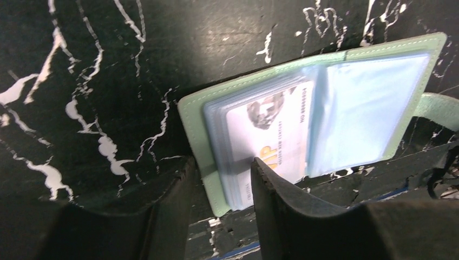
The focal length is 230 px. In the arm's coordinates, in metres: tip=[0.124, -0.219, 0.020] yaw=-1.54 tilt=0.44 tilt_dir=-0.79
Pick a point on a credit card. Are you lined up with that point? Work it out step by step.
Credit card: pixel (271, 135)
Going straight down, the gripper lands at: (221, 160)
Error right in the image ≈ 0.031 m
Error up in the image ≈ 0.016 m
Image right, in the arm's axes = (cos(yaw), sin(yaw)) = (cos(-1.54), sin(-1.54)) = (0.031, -1.000)
Image up, in the arm's axes = (-sin(yaw), cos(yaw)) = (1.000, 0.031)
Move = error right × image right + error up × image up = 0.031 × (0.031, -1.000) + 0.016 × (1.000, 0.031) = (0.017, -0.031) m
Target = tip + move = (0.124, -0.219) + (0.017, -0.031) = (0.141, -0.250) m
Length of the move = √(0.017² + (-0.031)²) = 0.035 m
Lined up (within 0.02 m)? 0.035 ≥ 0.02, so no
